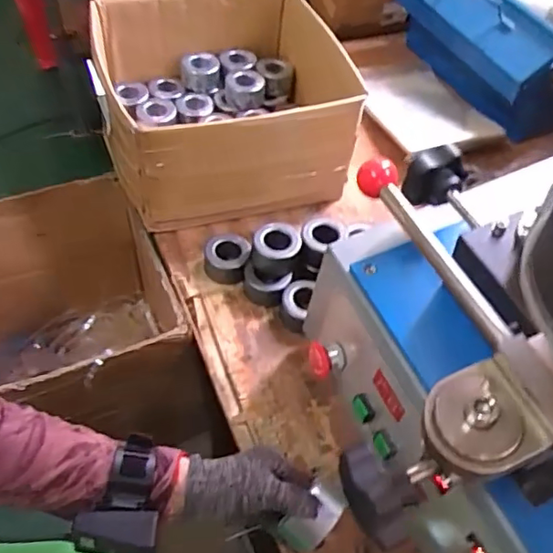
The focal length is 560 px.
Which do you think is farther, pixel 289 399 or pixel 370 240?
pixel 289 399

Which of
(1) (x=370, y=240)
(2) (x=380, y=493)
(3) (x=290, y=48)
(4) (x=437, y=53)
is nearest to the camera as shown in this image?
(2) (x=380, y=493)

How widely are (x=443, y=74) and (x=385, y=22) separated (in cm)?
19.6

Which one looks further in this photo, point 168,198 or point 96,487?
point 168,198

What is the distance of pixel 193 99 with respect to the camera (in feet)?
2.99

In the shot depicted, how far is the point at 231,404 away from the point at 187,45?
65.2 centimetres

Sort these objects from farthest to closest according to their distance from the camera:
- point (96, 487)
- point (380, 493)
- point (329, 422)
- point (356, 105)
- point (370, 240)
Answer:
point (356, 105), point (329, 422), point (370, 240), point (96, 487), point (380, 493)

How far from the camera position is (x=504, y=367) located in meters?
0.34

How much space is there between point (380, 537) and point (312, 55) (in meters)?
0.80

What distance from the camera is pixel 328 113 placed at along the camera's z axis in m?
0.71

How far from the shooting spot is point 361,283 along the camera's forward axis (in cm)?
54.2

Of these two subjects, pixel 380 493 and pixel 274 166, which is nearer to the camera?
pixel 380 493

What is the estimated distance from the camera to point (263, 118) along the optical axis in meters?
0.68

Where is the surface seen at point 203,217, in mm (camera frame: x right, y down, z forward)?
(-103, -82, 787)

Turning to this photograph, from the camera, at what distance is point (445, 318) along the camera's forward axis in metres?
0.53

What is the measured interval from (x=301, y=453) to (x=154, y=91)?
613 millimetres

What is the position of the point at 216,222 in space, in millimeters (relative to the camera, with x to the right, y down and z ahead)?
(-86, -78, 807)

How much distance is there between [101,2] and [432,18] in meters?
0.56

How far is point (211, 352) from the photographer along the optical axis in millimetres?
679

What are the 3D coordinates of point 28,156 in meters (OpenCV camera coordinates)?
(-0.845, -0.409, 1.920)

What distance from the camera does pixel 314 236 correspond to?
0.73 meters

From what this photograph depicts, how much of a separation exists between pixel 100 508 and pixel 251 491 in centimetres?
13.0

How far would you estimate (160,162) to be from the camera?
686 mm
